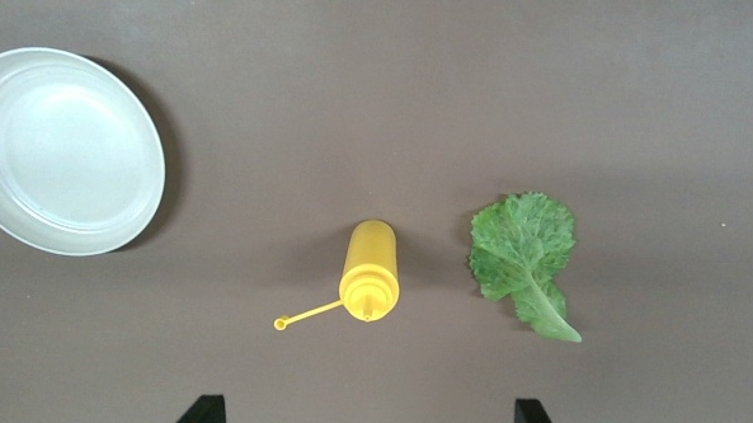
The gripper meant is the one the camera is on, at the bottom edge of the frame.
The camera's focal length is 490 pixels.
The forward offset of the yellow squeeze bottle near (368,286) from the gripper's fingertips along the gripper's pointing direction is 210 mm.
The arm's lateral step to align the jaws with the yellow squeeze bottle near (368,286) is 16 mm to the left.
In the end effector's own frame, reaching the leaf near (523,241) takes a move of 134 mm to the right, 8 mm up and 342 mm forward.
